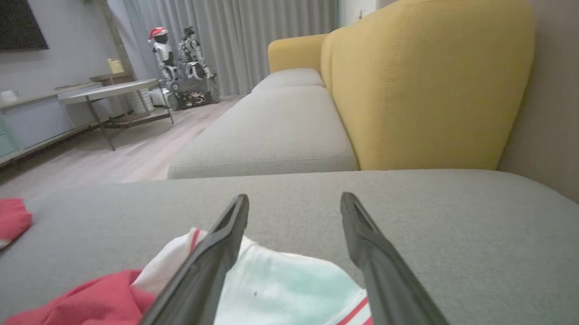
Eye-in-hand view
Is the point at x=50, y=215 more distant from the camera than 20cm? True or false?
True.
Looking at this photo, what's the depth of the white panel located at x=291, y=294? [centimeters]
Roughly 16.2cm.
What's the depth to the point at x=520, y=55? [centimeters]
Roughly 41.9cm.
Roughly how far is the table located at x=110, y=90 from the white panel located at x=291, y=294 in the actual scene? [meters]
Roughly 2.305m.
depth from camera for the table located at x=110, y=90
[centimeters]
Roughly 184.3cm.
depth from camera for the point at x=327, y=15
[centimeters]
Roughly 329.6cm.
